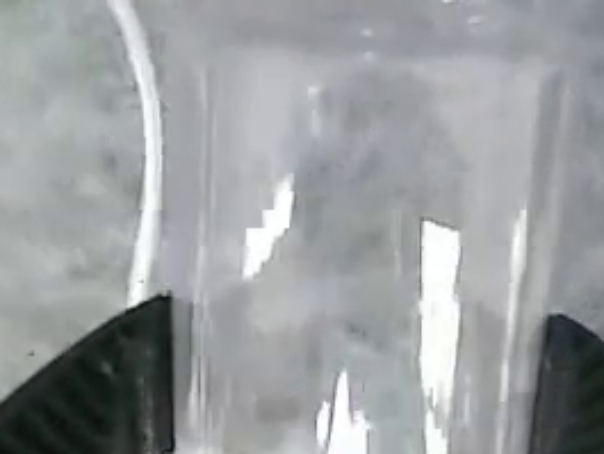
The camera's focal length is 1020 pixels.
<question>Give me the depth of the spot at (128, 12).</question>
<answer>around 6.8 in</answer>
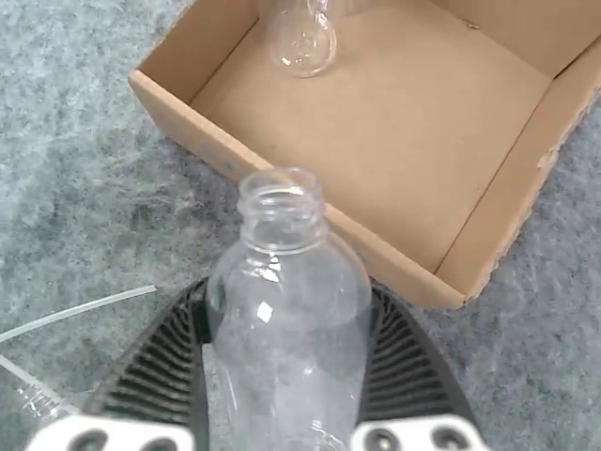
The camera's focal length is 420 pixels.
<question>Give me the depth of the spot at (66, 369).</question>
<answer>around 7.6 in</answer>
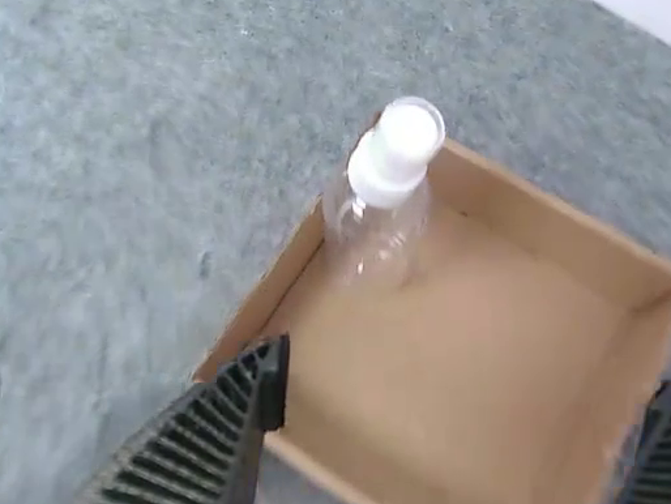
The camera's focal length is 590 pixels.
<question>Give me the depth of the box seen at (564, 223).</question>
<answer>around 11.9 in</answer>
